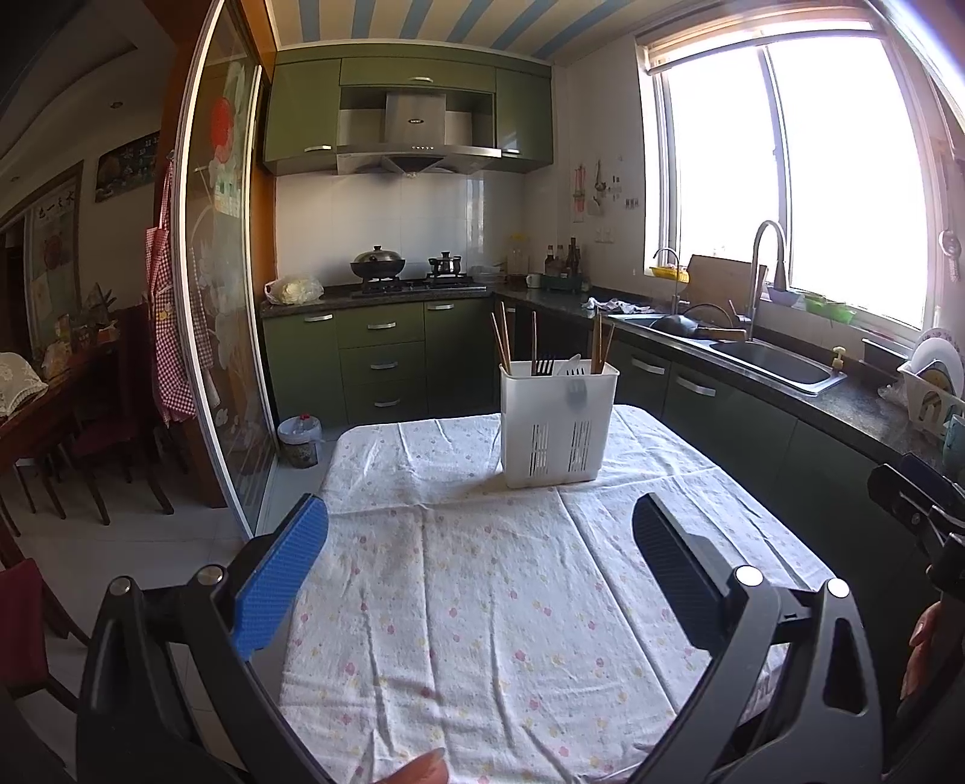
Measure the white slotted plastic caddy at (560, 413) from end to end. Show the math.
Physical size: about 16.4 cm
Opposite edges: (560, 360), (560, 483)
Apparent size = 483 - 360 = 123 px
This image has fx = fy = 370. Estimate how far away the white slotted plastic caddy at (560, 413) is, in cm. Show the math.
Distance from the camera = focal length * physical size / apparent size = 370 * 16.4 / 123 = 49.3 cm
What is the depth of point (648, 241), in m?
1.589
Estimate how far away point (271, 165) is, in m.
1.572
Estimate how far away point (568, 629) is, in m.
0.276
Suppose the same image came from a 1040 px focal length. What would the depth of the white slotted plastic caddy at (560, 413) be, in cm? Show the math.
Distance from the camera = focal length * physical size / apparent size = 1040 * 16.4 / 123 = 138.7 cm
